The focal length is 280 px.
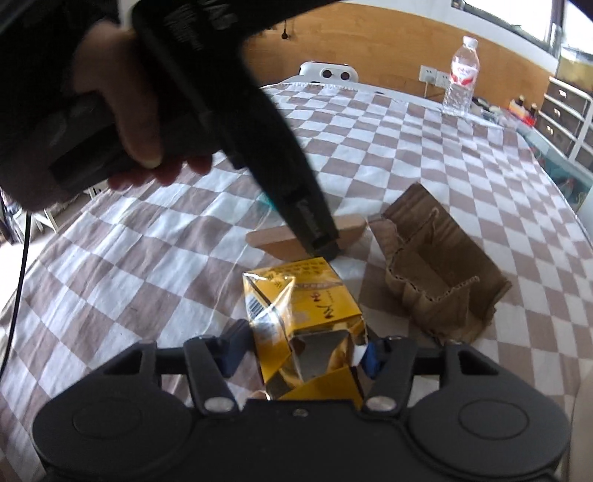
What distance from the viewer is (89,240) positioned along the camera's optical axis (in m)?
0.205

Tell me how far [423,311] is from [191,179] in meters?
0.256

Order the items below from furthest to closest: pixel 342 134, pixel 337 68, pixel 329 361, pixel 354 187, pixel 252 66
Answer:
pixel 252 66
pixel 337 68
pixel 342 134
pixel 354 187
pixel 329 361

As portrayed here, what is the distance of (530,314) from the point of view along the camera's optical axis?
0.176 metres

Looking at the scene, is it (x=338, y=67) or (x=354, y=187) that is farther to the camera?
(x=338, y=67)

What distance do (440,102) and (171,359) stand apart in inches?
57.60

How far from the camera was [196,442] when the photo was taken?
0.141 feet

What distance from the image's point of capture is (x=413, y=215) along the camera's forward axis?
201mm

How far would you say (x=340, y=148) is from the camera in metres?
0.341

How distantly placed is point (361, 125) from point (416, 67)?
1030 millimetres

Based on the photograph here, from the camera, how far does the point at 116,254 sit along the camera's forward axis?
19.5 centimetres

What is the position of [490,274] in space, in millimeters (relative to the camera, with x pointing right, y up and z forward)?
(133, -12, 163)

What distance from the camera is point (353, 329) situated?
0.357 ft

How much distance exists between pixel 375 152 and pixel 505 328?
0.269 metres

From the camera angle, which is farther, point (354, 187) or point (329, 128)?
point (329, 128)

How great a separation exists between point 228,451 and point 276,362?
67mm

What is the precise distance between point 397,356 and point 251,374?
0.094 metres

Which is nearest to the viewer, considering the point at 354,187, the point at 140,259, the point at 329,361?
the point at 329,361

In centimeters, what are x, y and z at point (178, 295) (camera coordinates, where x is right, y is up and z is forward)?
(-8.5, -2.6, 17.5)

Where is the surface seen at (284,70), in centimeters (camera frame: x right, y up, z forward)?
(-9.6, 98.2, 120.2)

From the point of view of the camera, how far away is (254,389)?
0.138m

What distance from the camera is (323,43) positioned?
1.052m

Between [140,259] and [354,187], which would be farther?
[354,187]
